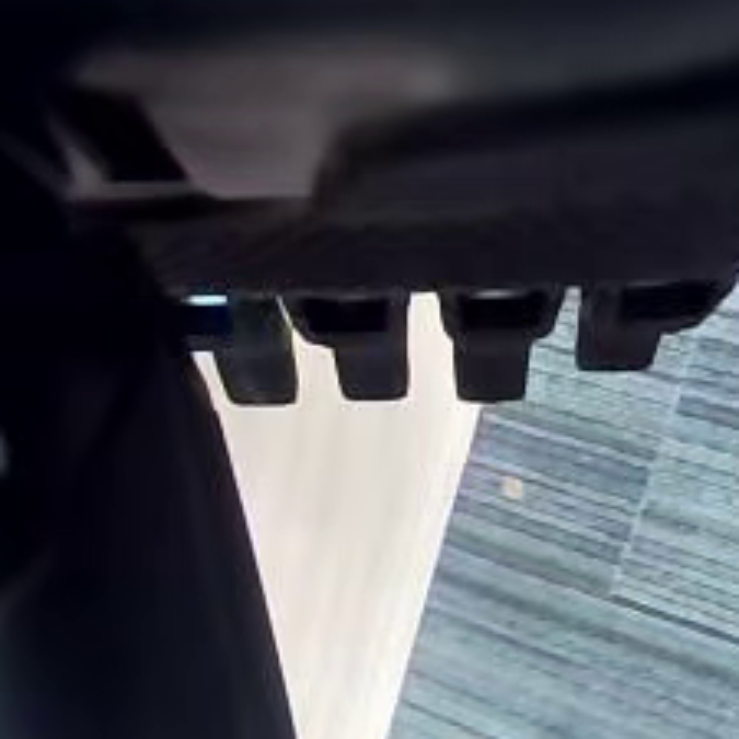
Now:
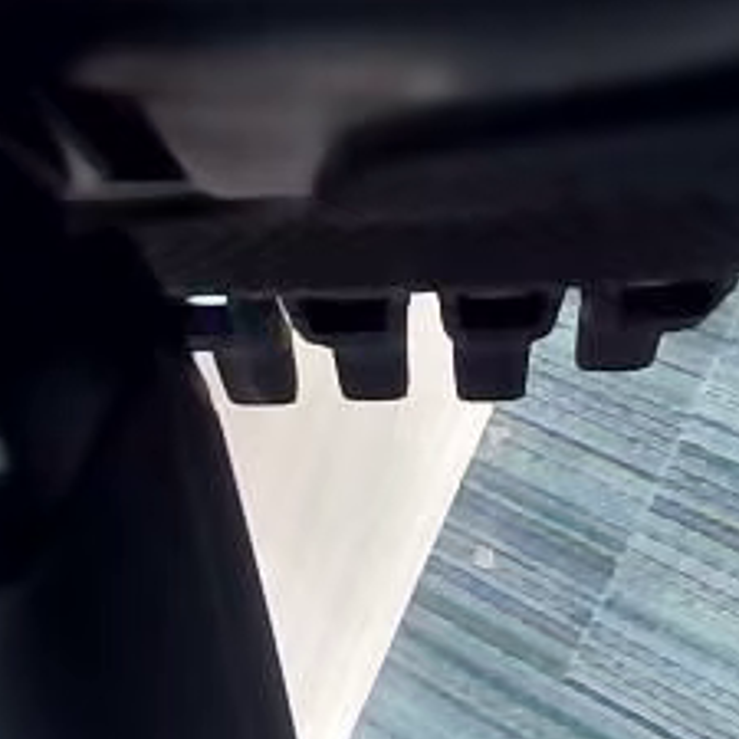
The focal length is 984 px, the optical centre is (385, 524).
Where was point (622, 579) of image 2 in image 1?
[657, 487]
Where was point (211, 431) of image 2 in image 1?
on the gripper
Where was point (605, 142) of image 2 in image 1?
on the gripper
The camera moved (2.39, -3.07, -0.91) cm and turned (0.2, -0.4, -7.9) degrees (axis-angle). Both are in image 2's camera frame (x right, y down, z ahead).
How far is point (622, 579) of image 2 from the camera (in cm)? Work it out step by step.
Match in image 1: (657, 487)
Lens distortion: small
Without the rotation = (657, 487) rotated by (-0.2, 0.4, 7.9) degrees = (667, 529)
Parallax in y = 529 - 579 = -50 px
Pixels from centre = 529 - 524 = 5 px
Depth = (focal length × move down - pixels from centre × move ahead) / parallax = (984 × (-3.07) - 5 × (-0.91)) / (-50) = (-3020.88 - (-4.55)) / (-50) = -3016.33 / (-50) = 60.3 cm
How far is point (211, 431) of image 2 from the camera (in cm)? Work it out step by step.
Match in image 1: it moves with the camera, so can't triangulate
Depth by eye ≈ 7.3 cm
